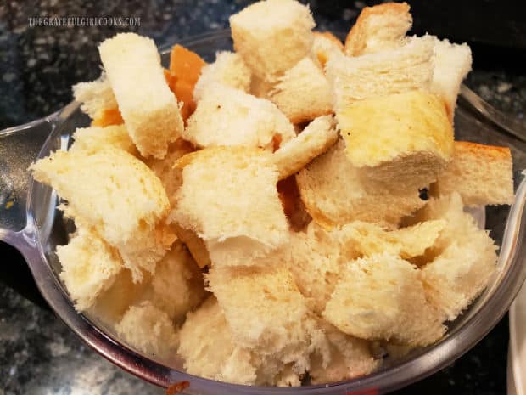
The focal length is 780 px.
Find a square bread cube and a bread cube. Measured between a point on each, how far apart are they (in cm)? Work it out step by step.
Square bread cube: at (142, 93), depth ~ 22.2 cm
Bread cube: at (112, 201), depth ~ 20.5 cm
Gap across the image ~ 3.1 cm
Depth gap = 22.2 - 20.5 = 1.7 cm
Straight-line distance = sqrt(gap across the image**2 + depth gap**2) = sqrt(3.1**2 + 1.7**2) = 3.5 cm
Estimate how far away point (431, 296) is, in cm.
20.7
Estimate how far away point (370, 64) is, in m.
0.22
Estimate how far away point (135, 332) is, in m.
0.21
